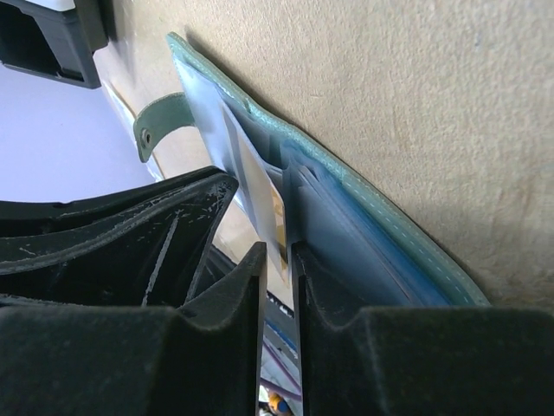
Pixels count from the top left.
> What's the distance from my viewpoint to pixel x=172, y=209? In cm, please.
approximately 16.4 centimetres
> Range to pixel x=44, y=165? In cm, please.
approximately 59.3 centimetres
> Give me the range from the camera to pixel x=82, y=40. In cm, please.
approximately 21.2 centimetres
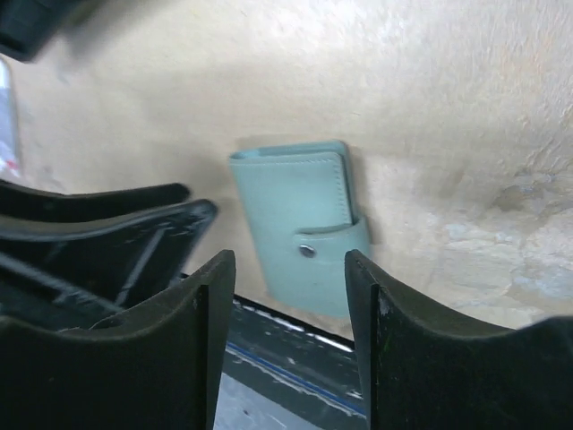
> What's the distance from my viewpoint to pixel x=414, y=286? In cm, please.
approximately 19.7 centimetres
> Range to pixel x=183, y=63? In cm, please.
approximately 21.7 centimetres
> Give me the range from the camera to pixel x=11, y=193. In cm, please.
approximately 20.9 centimetres
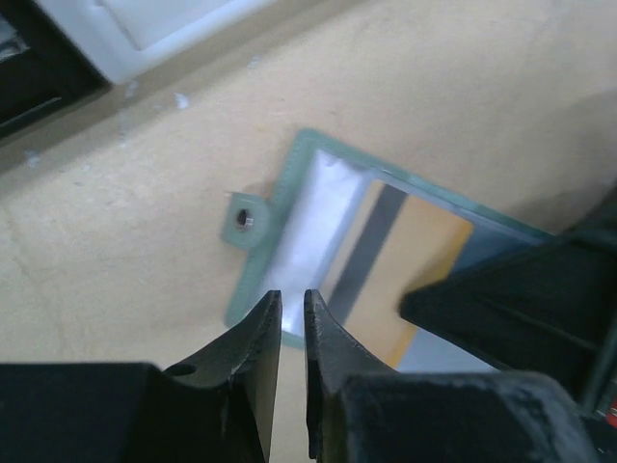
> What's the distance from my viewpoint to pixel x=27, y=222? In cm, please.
approximately 17.0 centimetres
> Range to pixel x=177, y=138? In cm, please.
approximately 17.1 centimetres
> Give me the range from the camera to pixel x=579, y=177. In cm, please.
approximately 20.2 centimetres
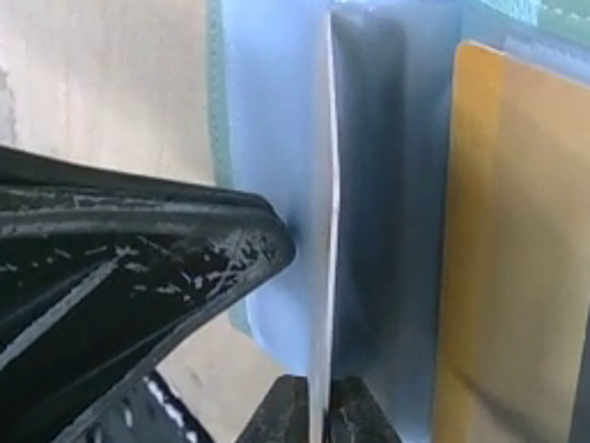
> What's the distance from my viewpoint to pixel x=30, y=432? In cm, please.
approximately 17.6 centimetres
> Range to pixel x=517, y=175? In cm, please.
approximately 13.3 centimetres
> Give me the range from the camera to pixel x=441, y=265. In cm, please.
approximately 15.9 centimetres
